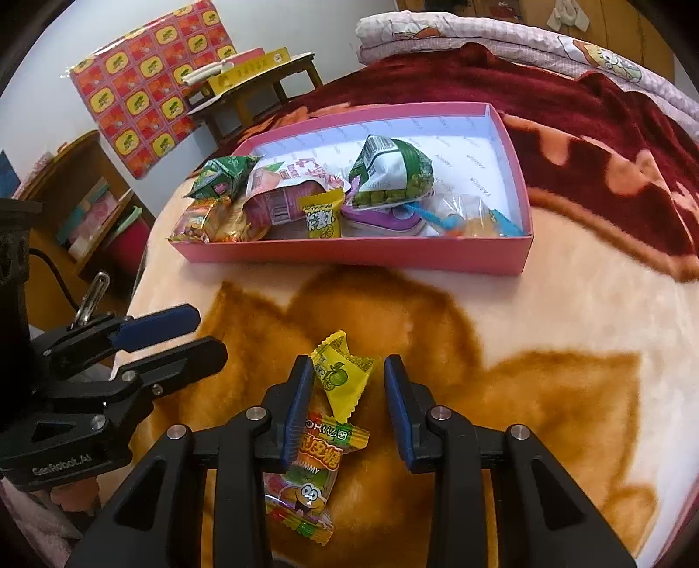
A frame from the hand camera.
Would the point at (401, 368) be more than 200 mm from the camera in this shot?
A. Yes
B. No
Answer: B. No
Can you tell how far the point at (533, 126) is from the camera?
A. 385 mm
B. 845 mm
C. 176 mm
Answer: C. 176 mm
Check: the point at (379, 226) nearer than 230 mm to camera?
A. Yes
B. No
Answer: A. Yes
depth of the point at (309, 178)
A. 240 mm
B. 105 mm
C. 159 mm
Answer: C. 159 mm
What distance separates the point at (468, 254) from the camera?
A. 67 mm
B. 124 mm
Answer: B. 124 mm
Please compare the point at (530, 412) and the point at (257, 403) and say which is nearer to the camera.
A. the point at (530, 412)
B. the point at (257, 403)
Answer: A. the point at (530, 412)
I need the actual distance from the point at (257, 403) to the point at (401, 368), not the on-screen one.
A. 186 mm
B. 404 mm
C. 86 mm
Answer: C. 86 mm
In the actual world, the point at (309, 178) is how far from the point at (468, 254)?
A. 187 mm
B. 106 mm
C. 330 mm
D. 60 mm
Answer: B. 106 mm
